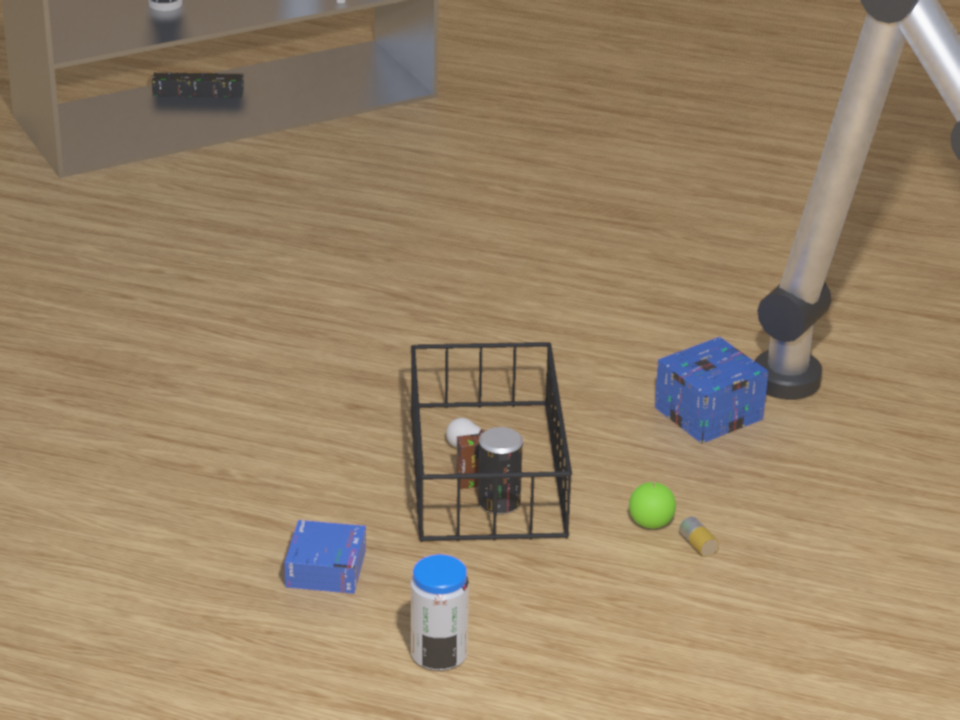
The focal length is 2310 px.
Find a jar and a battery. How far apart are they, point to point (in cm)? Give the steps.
Jar: pixel (439, 612), depth ≈ 315.3 cm
Battery: pixel (699, 536), depth ≈ 343.6 cm
Gap in the image plane ≈ 39.1 cm
Depth gap = 343.6 - 315.3 = 28.3 cm
Total distance = sqrt(gap in the image plane^2 + depth gap^2) = sqrt(39.1^2 + 28.3^2) = 48.3 cm
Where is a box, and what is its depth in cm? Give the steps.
Location: (710, 389)
Edges: (657, 409), (765, 370)
Apparent size = sqrt((765 - 657)^2 + (409 - 370)^2) = 115 px
Actual size ≈ 18.9 cm
Distance from the camera = focal length * actual size / apparent size = 2310 * 18.9 / 115 = 379.6 cm
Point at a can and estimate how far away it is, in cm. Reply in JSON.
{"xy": [500, 459], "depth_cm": 346.3}
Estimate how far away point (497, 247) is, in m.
4.204
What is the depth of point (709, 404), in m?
3.654
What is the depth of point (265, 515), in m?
3.511
